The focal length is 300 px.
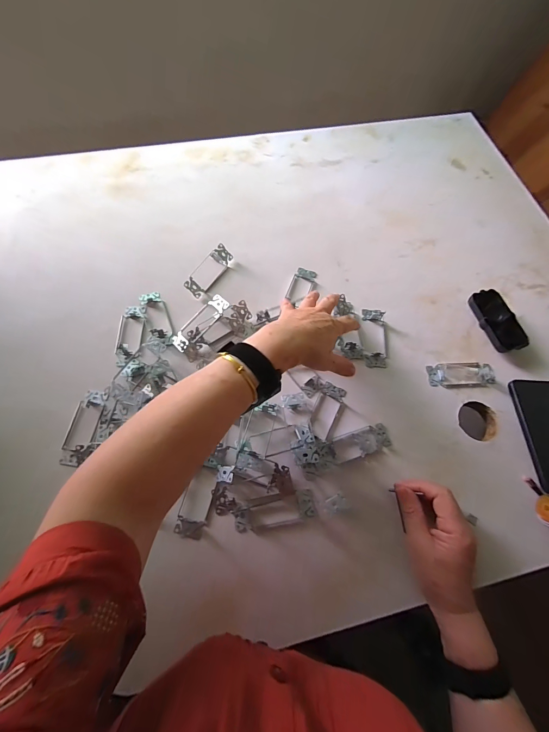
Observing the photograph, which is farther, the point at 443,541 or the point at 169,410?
the point at 443,541

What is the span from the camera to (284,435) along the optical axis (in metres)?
0.433

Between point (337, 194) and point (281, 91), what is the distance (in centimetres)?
117.6

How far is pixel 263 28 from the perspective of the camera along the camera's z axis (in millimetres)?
1212

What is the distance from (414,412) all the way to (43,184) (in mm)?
812

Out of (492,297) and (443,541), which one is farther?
(492,297)

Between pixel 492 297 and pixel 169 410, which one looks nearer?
pixel 169 410

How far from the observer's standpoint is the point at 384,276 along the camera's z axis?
0.553 metres

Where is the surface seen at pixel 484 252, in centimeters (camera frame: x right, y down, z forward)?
(39.3, -21.3, 57.0)

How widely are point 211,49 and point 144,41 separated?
26.2 centimetres

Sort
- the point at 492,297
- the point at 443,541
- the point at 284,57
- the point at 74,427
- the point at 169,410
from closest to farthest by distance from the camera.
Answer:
the point at 169,410, the point at 443,541, the point at 74,427, the point at 492,297, the point at 284,57

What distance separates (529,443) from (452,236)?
0.394m

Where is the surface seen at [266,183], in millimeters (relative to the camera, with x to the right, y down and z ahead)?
(-16, -378, 628)

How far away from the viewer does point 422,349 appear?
498 millimetres

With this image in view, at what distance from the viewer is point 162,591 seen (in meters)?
0.359

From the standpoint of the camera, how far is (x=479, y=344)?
500mm

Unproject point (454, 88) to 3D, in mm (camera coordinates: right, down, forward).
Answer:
(736, -1137, 1246)

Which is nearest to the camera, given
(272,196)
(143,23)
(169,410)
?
(169,410)

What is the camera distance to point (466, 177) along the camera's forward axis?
0.655 meters

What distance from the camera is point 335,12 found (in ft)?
3.891

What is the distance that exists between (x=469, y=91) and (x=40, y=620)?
74.17 inches

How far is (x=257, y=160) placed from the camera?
65.1cm

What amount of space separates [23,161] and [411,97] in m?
1.514
